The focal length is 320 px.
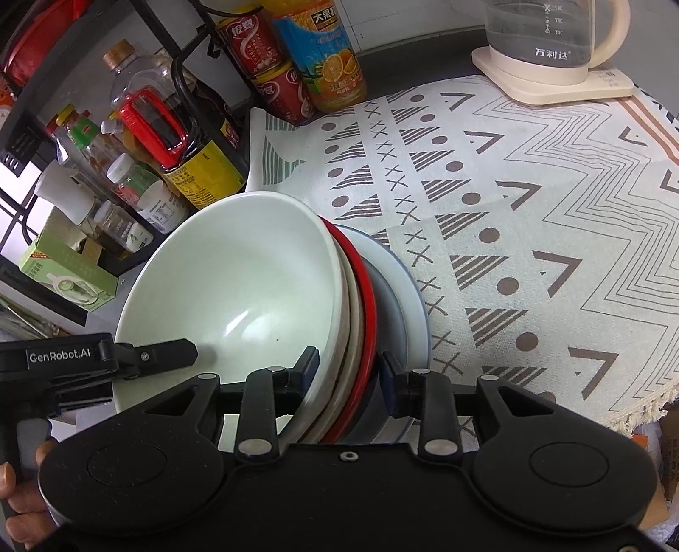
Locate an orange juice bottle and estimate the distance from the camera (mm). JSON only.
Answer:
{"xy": [326, 55], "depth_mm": 307}

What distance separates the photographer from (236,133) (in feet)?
1.076

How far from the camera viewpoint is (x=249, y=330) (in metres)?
0.186

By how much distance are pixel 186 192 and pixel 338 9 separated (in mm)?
324

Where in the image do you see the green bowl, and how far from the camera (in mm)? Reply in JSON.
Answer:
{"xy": [237, 288], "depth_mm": 184}

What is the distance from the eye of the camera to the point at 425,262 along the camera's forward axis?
0.246 meters

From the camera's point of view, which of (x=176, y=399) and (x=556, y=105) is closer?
(x=176, y=399)

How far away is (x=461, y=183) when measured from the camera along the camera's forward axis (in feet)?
0.886

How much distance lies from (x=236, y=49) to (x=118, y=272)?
37.2 centimetres

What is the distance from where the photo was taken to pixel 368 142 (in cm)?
33.5

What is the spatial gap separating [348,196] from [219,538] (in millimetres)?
299

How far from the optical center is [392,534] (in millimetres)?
36

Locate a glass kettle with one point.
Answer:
[551, 43]

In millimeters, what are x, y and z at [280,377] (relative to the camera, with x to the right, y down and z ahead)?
(-22, 31, 98)

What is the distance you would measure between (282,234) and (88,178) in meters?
0.385

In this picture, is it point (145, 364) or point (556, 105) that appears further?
point (556, 105)

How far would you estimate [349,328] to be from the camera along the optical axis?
0.112m

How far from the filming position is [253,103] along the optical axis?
0.367 m

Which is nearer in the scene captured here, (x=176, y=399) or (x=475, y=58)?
(x=176, y=399)

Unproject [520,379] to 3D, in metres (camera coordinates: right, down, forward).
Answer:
(0.117, 0.068, 0.185)
